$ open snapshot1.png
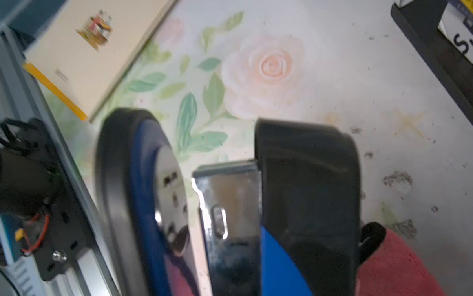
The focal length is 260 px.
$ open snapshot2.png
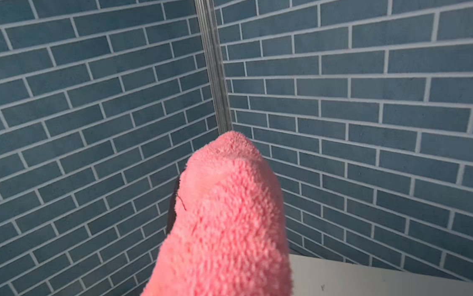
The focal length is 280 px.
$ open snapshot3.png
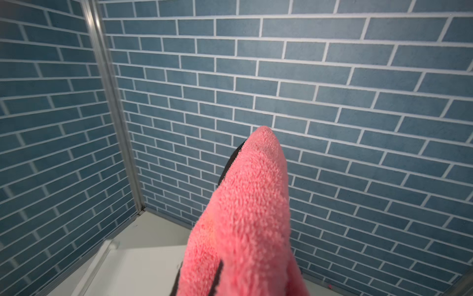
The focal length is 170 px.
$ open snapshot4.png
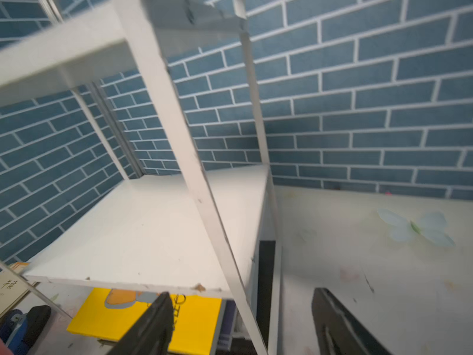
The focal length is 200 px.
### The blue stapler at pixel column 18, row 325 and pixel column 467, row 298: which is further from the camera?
the blue stapler at pixel column 18, row 325

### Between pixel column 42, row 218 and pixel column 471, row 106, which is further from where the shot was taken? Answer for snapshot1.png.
pixel column 42, row 218

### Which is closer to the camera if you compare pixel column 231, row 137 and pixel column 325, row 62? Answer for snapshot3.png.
pixel column 325, row 62

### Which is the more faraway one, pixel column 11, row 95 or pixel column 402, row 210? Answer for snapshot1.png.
pixel column 11, row 95

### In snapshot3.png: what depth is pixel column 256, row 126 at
51.4 centimeters

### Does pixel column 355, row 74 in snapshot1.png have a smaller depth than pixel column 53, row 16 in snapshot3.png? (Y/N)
Y

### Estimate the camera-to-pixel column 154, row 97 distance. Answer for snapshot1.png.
32.5 centimeters

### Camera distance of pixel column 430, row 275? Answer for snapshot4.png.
29.3 centimeters

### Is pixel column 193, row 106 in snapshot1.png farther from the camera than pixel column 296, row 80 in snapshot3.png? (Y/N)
N

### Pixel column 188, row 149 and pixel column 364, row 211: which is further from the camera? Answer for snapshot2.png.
pixel column 188, row 149

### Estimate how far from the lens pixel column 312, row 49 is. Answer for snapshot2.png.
61.2 centimeters

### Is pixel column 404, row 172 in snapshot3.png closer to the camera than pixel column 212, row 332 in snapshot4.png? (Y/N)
N

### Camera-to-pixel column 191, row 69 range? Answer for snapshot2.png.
79.8 centimeters

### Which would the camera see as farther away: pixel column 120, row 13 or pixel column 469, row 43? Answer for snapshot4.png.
pixel column 469, row 43

